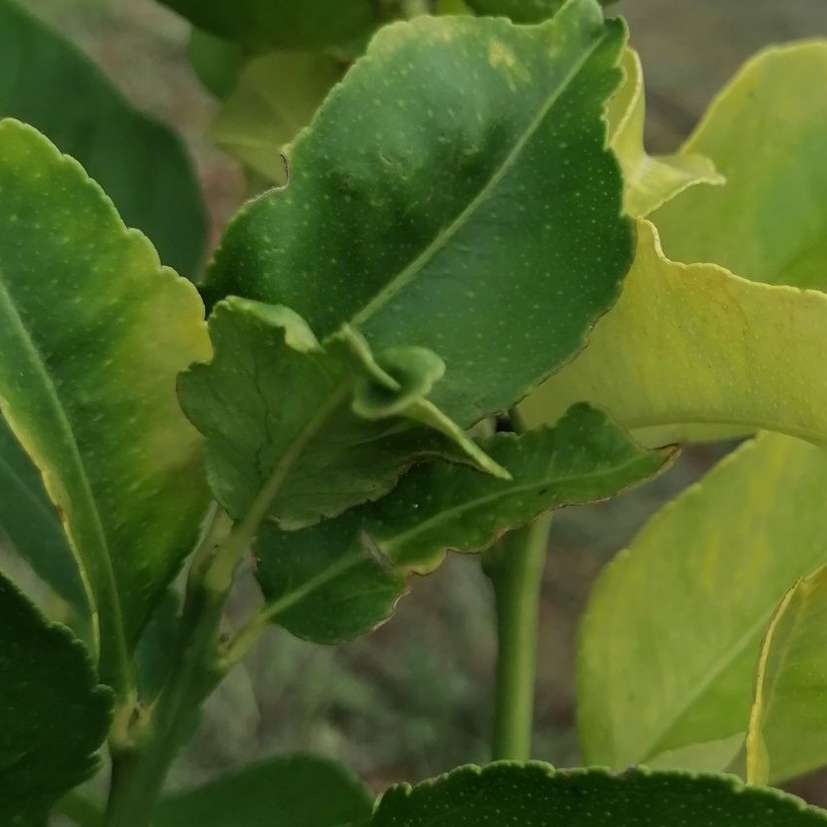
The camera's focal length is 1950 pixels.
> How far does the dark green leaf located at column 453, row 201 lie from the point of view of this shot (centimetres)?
About 21.4 centimetres.
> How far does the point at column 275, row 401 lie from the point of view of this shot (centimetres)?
About 20.3 centimetres.
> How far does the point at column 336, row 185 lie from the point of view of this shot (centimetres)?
About 20.9 centimetres.
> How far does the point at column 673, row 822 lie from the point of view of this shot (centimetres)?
About 19.9 centimetres.
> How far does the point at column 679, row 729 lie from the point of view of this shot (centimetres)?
About 29.8 centimetres.
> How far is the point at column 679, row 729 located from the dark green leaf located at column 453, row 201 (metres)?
About 0.116 metres.
